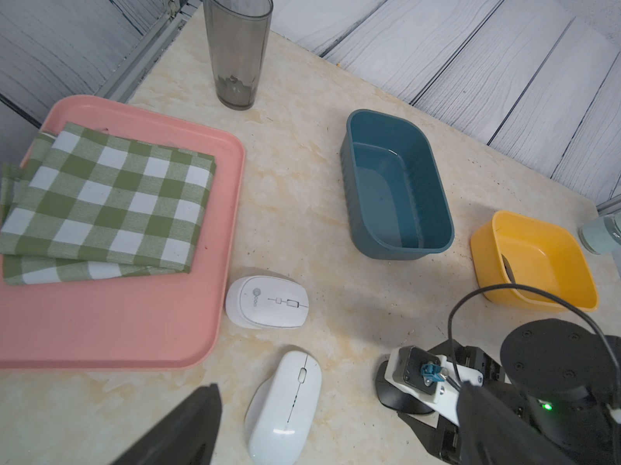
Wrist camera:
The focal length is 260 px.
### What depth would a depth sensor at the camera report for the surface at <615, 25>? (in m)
0.467m

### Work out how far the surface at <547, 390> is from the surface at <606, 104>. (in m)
0.772m

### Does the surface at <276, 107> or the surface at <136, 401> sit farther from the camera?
the surface at <276, 107>

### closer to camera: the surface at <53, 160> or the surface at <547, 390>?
the surface at <547, 390>

